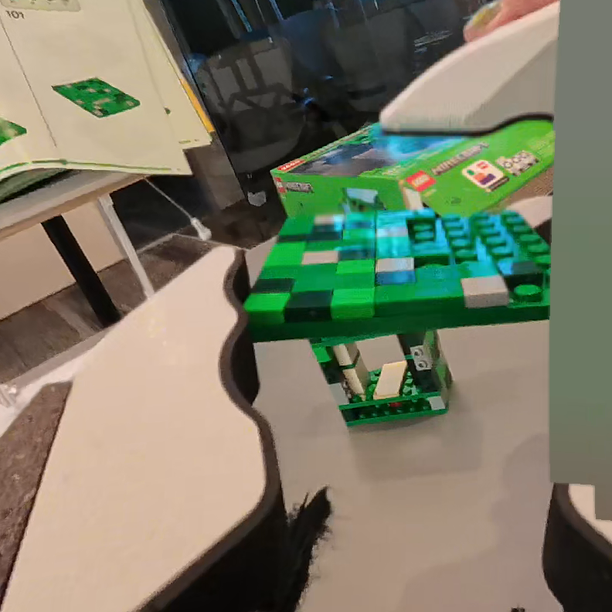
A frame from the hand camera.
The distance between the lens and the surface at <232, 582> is 0.072 m.
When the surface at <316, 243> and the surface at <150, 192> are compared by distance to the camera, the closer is the surface at <316, 243>.
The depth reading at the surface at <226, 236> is 3.662 m.
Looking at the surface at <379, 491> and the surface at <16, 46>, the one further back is the surface at <16, 46>.
